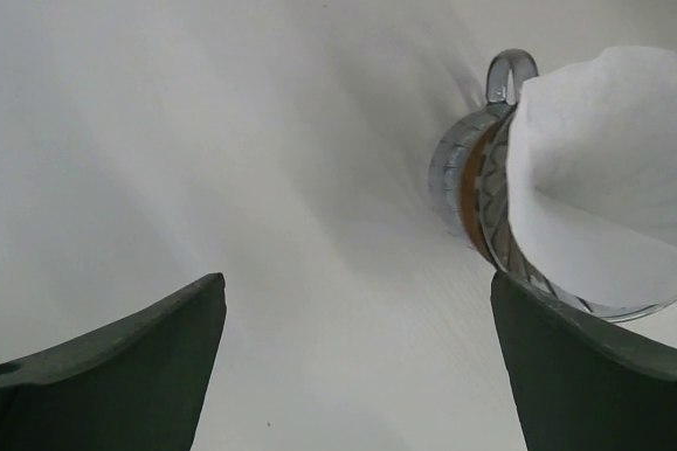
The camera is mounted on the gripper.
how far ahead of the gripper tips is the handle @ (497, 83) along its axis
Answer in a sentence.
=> Measured along the approach axis, the fingertips are short of the handle @ (497, 83) by 21.2 centimeters.
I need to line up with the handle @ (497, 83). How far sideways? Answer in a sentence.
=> With respect to the gripper tips, the lateral displacement of the handle @ (497, 83) is 10.1 centimeters right.
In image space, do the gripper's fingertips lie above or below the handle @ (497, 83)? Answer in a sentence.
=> The gripper's fingertips appear below the handle @ (497, 83) in the picture.
